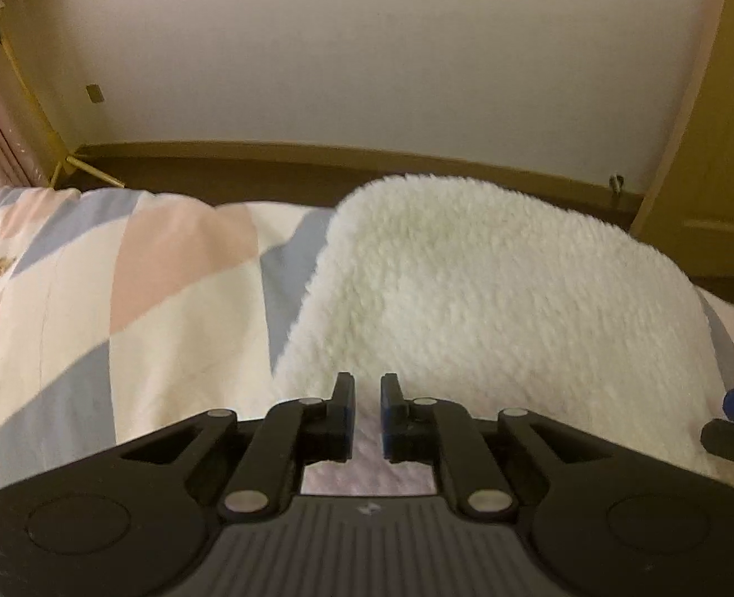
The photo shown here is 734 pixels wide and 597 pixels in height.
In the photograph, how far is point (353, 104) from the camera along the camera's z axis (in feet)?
3.77

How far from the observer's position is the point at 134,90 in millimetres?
1210

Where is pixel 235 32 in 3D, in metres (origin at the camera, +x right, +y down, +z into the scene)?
(-0.386, -0.768, 0.992)

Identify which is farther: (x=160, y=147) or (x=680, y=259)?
(x=160, y=147)

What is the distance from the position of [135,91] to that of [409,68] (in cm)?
99.5

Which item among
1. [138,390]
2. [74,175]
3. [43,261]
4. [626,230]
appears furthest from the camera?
[74,175]

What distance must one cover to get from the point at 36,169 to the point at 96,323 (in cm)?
154.7

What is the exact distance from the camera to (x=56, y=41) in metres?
1.01

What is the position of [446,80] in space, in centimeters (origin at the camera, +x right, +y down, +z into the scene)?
(21.8, -59.3, 101.4)

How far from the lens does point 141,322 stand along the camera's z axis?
0.26 m

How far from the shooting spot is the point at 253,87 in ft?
3.79

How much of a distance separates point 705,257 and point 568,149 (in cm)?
52.9

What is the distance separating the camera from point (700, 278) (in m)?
0.96

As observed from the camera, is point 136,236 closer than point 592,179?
Yes

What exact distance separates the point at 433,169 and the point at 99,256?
1.14 meters

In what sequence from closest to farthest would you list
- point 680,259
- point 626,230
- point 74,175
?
point 680,259, point 626,230, point 74,175

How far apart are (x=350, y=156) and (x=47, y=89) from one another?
1379mm

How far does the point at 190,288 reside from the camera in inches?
11.18

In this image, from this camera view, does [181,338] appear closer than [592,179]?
Yes

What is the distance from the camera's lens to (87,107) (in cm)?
129.4

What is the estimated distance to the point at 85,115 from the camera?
52.50 inches

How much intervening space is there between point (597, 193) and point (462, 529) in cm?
136.9

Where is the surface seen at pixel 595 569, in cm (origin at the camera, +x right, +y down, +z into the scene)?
(3.1, 3.8, 4.2)
